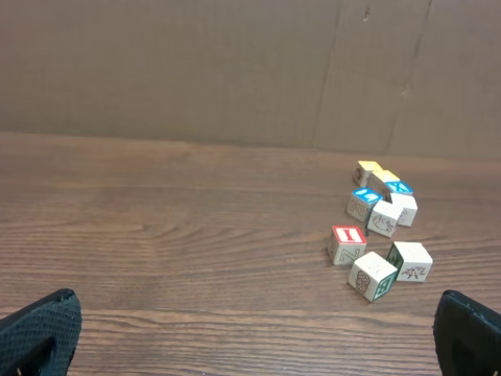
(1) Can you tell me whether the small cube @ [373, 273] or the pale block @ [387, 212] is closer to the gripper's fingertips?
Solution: the small cube
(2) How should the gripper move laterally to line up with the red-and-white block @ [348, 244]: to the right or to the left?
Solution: right
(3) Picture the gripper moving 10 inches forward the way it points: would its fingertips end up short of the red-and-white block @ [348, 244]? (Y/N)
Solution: N
